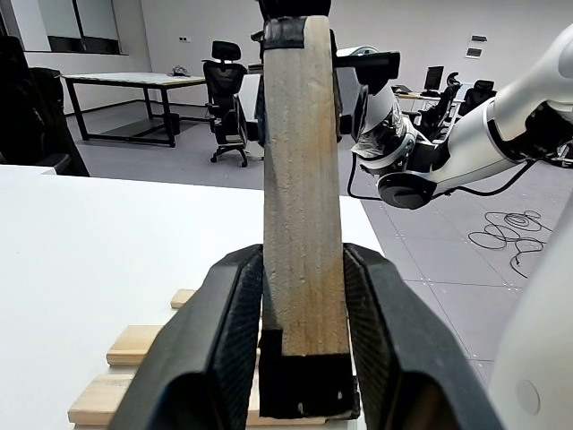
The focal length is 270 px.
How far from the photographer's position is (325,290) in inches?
3.46

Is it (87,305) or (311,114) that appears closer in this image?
(311,114)

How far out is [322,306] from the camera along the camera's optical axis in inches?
3.41

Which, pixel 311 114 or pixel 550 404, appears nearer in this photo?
pixel 311 114

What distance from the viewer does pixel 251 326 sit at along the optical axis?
3.01 inches

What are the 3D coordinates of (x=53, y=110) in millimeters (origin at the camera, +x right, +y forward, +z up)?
(-1026, 1143, 517)

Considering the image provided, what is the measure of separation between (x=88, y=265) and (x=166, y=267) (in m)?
0.11

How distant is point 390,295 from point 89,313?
0.38m

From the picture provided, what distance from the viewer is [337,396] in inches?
3.23

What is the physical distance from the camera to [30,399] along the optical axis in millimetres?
239

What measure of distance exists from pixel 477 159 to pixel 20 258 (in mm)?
621

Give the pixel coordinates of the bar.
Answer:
(305, 196)

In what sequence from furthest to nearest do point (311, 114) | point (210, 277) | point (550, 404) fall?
point (550, 404), point (311, 114), point (210, 277)

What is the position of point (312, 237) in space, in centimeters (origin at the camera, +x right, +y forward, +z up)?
(0.6, 9.2, -0.2)

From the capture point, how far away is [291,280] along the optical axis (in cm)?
8.9

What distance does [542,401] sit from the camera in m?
0.18

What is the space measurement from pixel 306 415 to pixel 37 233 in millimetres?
564

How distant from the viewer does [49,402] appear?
23.8cm
